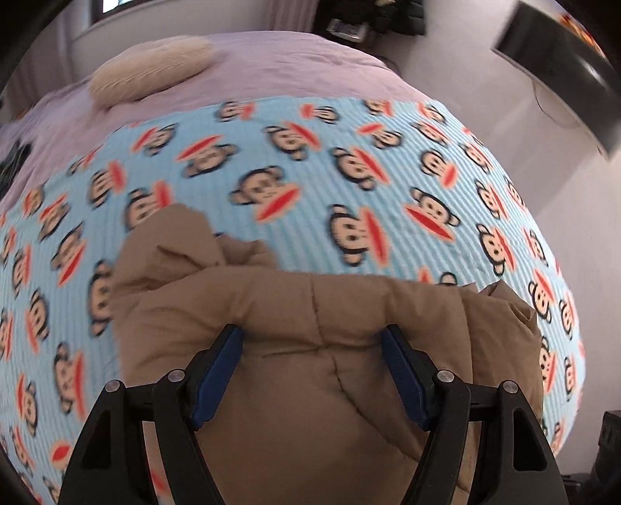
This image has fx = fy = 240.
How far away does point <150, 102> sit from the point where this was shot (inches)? I'd estimate 12.8 inches.
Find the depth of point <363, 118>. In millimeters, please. Maybe 351 millimeters.
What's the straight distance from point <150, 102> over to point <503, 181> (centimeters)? About 72.2 centimeters.
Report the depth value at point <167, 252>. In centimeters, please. Roughly 13.4 centimeters from the viewpoint.
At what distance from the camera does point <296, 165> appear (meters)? Looks like 0.274 meters.
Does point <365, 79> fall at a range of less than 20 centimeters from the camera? No
